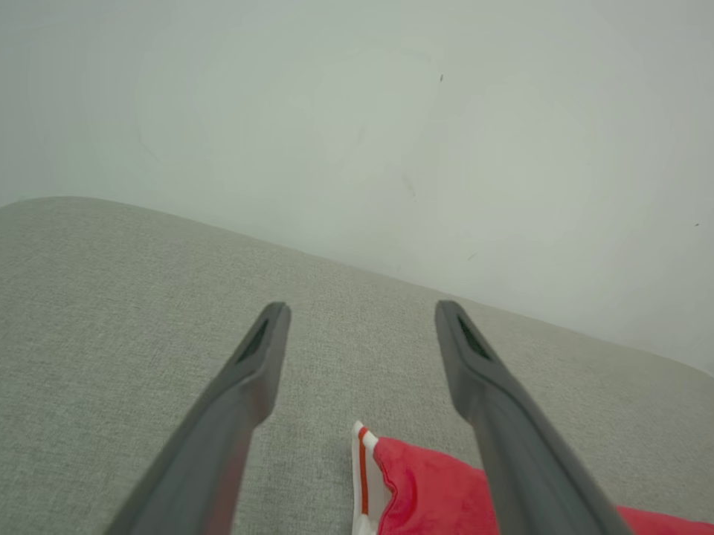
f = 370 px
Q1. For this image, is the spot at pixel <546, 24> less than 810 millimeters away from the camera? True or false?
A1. True

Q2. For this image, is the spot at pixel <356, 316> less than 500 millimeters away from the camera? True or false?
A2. True

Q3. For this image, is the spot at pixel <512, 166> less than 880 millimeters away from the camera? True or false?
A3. True

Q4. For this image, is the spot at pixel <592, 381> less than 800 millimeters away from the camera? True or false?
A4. True

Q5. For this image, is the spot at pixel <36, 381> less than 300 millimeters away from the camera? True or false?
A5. True

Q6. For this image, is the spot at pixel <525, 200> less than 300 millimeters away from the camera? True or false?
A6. False

